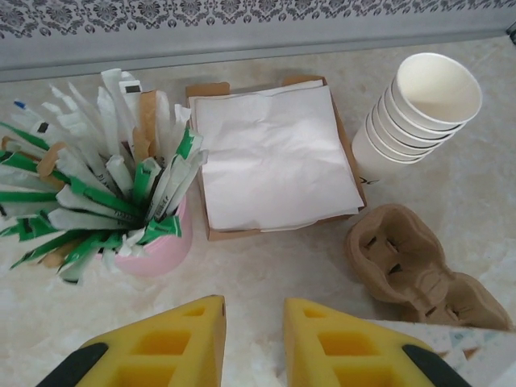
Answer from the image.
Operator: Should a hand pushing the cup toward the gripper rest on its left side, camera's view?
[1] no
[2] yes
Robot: 1
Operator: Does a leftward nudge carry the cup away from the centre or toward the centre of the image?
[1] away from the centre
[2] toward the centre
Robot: 2
